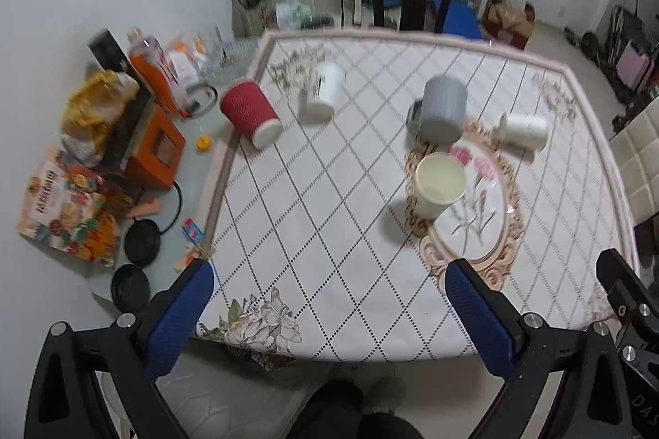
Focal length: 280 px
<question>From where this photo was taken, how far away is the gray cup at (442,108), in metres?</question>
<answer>Somewhere near 0.414 metres.</answer>
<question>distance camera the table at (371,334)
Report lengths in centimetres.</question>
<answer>Maybe 33.6 centimetres.</answer>
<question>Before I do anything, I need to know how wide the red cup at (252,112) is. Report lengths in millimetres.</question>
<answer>74 millimetres wide.</answer>
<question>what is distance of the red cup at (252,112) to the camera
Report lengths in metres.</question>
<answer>0.448 metres or so.</answer>
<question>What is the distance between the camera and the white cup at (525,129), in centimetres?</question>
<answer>41.4 centimetres or so.</answer>
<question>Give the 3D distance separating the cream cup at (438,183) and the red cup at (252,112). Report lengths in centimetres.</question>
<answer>Roughly 31.1 centimetres in a straight line.</answer>
